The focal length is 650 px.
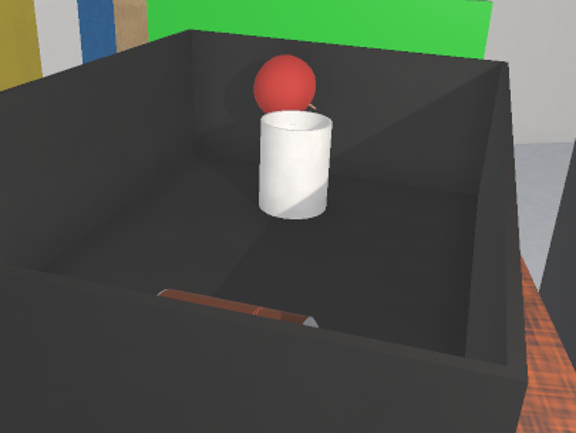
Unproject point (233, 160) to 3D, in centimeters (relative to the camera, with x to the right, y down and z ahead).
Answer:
(-7.4, -7.7, 88.9)

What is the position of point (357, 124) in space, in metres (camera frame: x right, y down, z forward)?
(0.089, -0.117, 0.820)

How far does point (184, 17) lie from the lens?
1044 mm

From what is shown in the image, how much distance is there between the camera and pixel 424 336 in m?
0.530

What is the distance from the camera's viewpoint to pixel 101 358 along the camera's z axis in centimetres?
27.5

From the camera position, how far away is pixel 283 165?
0.701 metres

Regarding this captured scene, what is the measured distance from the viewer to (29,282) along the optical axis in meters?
0.270

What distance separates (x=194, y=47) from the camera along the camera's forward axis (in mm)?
843

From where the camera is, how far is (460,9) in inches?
39.06

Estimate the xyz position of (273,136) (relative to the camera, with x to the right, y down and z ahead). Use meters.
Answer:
(-0.015, -0.086, 0.694)

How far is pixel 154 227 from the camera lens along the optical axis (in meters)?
0.693

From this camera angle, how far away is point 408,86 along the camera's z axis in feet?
2.566
